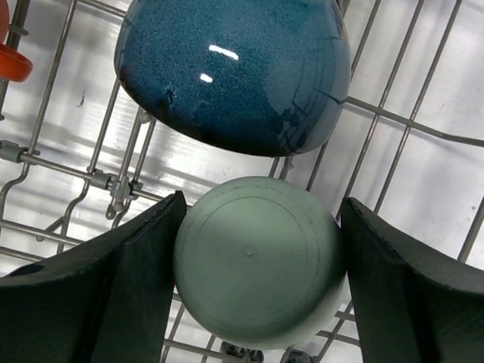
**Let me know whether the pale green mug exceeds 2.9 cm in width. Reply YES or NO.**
YES.

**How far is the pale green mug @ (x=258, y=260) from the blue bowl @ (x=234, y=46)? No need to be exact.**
8 cm.

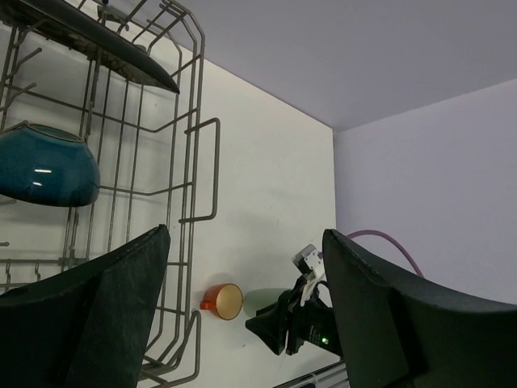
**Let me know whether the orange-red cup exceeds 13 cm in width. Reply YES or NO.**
NO.

